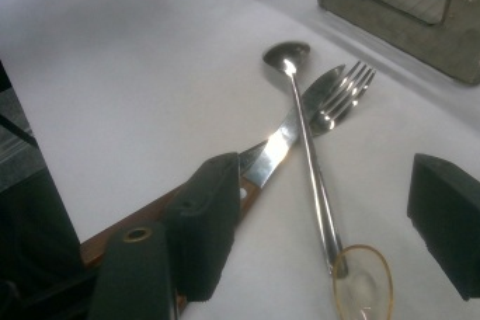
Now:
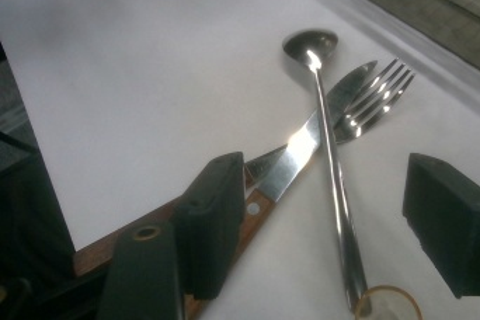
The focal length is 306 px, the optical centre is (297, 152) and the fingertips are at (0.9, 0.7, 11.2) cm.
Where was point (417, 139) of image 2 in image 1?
[384, 128]
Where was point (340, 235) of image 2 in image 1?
[319, 214]
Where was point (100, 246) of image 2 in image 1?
[104, 236]
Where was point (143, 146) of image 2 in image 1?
[141, 150]
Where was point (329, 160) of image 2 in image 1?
[306, 150]
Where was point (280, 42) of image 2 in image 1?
[260, 54]
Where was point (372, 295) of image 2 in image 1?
[347, 253]
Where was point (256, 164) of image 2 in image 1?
[242, 158]
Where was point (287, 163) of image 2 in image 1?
[269, 154]
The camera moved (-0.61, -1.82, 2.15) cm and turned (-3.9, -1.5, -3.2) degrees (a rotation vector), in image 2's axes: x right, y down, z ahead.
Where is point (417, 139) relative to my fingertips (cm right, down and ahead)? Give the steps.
In image 1: (384, 128)
Lens distortion: small
Without the rotation = (384, 128) rotated by (3.9, 1.5, 3.2) degrees = (395, 112)
Parallax in y = 112 - 139 = -27 px
Pixels from centre = 112 - 152 = -40 px
Depth = (focal length * move down - pixels from centre * move ahead) / parallax = (306 * (-1.82) - (-40) * 2.15) / (-27) = (-556.92 - (-86)) / (-27) = -470.92 / (-27) = 17.4 cm
Right of the camera = (x - centre x) * depth / focal length = (417 - 297) * 17.4 / 306 = 6.8 cm
Down from the camera = (y - centre y) * depth / focal length = (139 - 152) * 17.4 / 306 = -0.7 cm
From the fingertips = (right, down, depth) - fingertips = (6.8, -0.7, 17.4) - (0.9, 0.7, 11.2) = (5.9, -1.4, 6.2) cm
If I closed now, would that point be between the fingertips? no
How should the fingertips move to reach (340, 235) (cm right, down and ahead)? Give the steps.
In image 1: (319, 214)
Lens distortion: small
Without the rotation = (319, 214) rotated by (3.9, 1.5, 3.2) degrees = (324, 194)
Parallax in y = 194 - 235 = -41 px
Pixels from centre = 194 - 152 = 42 px
Depth = (focal length * move down - pixels from centre * move ahead) / parallax = (306 * (-1.82) - 42 * 2.15) / (-41) = (-556.92 - 90.3) / (-41) = -647.22 / (-41) = 15.8 cm
Right of the camera = (x - centre x) * depth / focal length = (340 - 297) * 15.8 / 306 = 2.2 cm
Down from the camera = (y - centre y) * depth / focal length = (235 - 152) * 15.8 / 306 = 4.3 cm
From the fingertips = (right, down, depth) - fingertips = (2.2, 4.3, 15.8) - (0.9, 0.7, 11.2) = (1.3, 3.6, 4.6) cm
If I closed now, would that point be between the fingertips? no
